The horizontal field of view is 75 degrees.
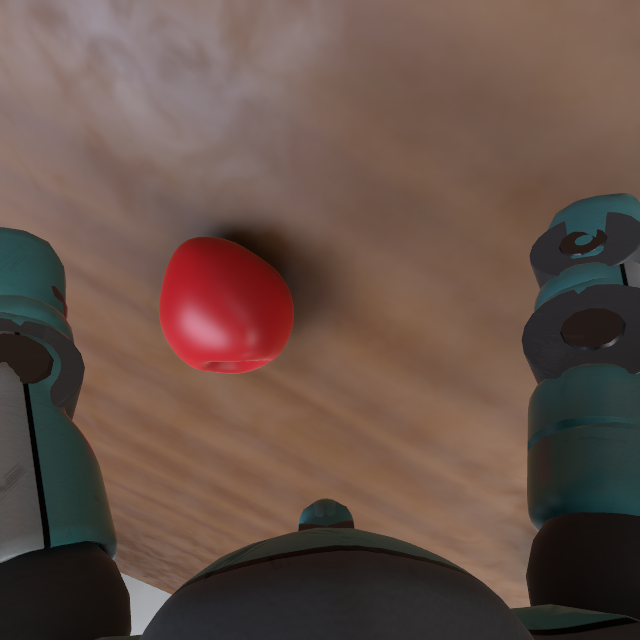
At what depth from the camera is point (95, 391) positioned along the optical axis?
32.3 cm

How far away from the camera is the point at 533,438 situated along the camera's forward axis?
0.07m

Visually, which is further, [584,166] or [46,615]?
[584,166]

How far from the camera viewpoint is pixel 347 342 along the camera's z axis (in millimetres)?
232

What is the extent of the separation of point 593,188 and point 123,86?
191 millimetres

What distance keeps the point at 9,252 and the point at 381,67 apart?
130mm

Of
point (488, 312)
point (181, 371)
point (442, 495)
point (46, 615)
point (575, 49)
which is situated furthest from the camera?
point (442, 495)

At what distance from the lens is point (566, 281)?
82 millimetres

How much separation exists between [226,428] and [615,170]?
277 millimetres

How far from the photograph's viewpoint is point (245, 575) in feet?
0.10

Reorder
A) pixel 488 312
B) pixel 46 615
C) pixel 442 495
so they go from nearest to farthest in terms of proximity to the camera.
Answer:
pixel 46 615, pixel 488 312, pixel 442 495

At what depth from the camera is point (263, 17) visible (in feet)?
0.48

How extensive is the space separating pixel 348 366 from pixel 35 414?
0.19 m

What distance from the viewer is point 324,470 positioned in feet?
1.05

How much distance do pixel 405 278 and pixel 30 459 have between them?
16.7 centimetres

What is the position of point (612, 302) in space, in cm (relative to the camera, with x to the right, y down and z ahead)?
(5.1, -0.3, 7.3)

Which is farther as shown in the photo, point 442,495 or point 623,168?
point 442,495

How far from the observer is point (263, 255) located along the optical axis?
20.9 centimetres

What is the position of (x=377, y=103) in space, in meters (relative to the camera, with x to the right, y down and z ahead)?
(0.022, -0.081, 0.155)

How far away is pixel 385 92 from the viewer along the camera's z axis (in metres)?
0.15

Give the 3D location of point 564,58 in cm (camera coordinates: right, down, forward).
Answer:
(7.9, -8.5, 13.5)

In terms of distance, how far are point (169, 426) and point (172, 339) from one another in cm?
17.7

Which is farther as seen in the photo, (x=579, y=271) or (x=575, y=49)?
(x=575, y=49)
